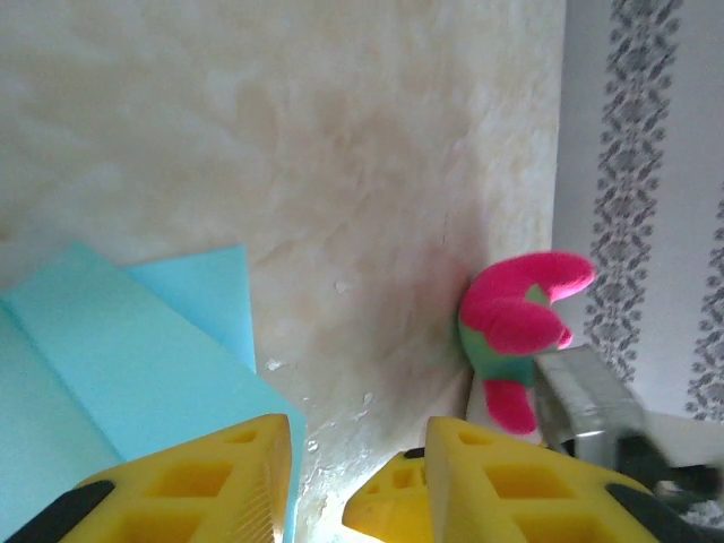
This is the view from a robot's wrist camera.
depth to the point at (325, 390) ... 0.216 m
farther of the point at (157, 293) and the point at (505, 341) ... the point at (505, 341)
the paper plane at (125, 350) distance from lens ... 0.132 m
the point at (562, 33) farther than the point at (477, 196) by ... 0.150 m
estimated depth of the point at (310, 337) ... 0.203 m
